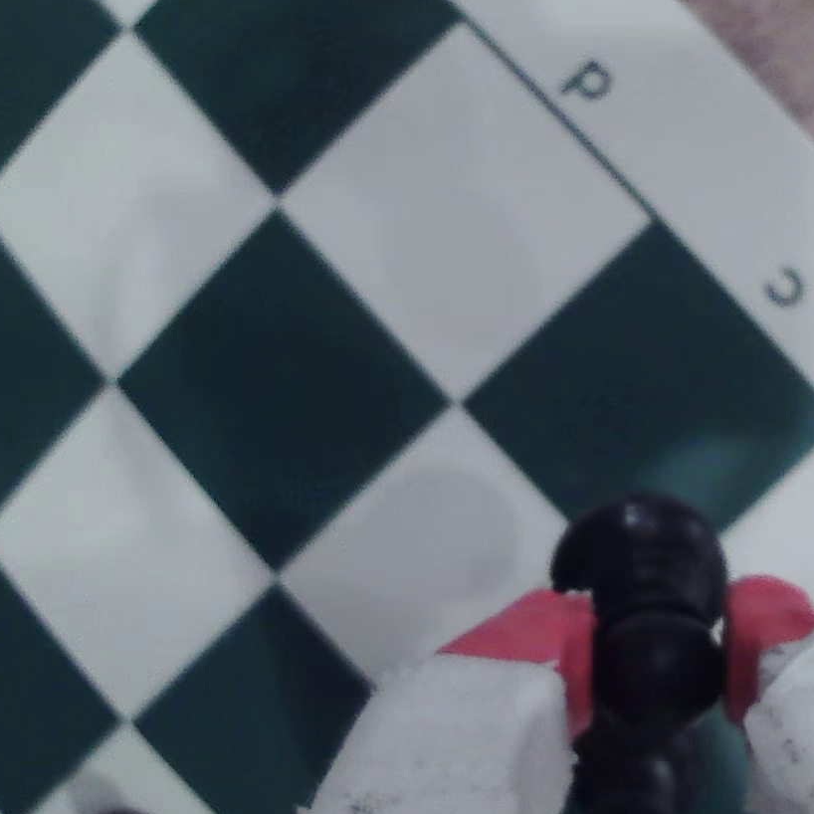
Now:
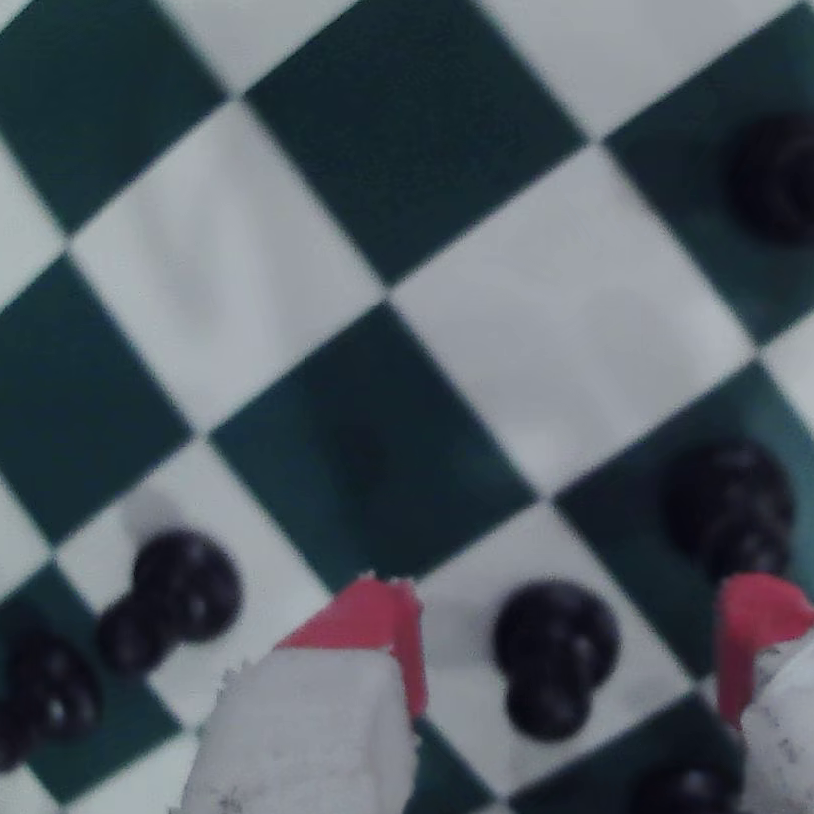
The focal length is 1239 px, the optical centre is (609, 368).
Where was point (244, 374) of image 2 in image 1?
[158, 662]
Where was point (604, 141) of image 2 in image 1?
[465, 401]
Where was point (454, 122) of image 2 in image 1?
[311, 405]
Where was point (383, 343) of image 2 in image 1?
[278, 627]
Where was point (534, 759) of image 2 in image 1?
out of view
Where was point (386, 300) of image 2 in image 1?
[277, 583]
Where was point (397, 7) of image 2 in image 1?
[241, 292]
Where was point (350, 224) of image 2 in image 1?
[229, 514]
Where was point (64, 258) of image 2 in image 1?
out of view
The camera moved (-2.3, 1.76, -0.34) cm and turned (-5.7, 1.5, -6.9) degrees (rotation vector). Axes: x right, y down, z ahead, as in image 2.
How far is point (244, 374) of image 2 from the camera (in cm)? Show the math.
In image 1: (158, 662)
Lens distortion: too large to triangulate
Estimated depth ≈ 17.3 cm
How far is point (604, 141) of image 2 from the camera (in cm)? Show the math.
In image 1: (465, 401)
Lens distortion: small
With the camera's turn undone = (465, 401) rotated by (5.7, -1.5, 6.9) degrees = (436, 258)
Disparity in x = 436 - 604 = -168 px
Pixels from centre = 436 - 609 = -173 px
Depth = (focal length · move right - pixels from centre · move ahead) / disparity = (1239 · (-2.3) - (-173) · (-0.34)) / (-168) = (-2849.7 - 58.82) / (-168) = -2908.52 / (-168) = 17.3 cm
